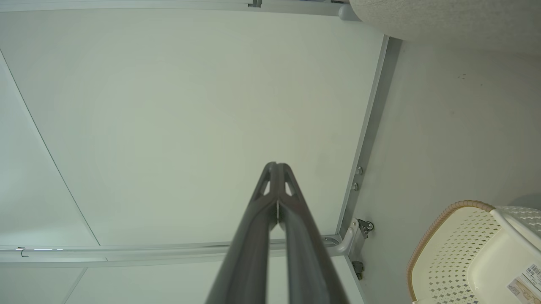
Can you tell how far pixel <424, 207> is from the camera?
562 millimeters.
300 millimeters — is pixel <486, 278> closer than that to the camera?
Nope.
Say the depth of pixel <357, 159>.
805 millimeters.
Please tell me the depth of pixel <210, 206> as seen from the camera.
876 millimeters.
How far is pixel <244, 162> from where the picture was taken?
790 millimeters.
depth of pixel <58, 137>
672 millimeters.
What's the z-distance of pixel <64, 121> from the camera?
651 millimeters.
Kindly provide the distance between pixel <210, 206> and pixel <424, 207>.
756 millimeters.
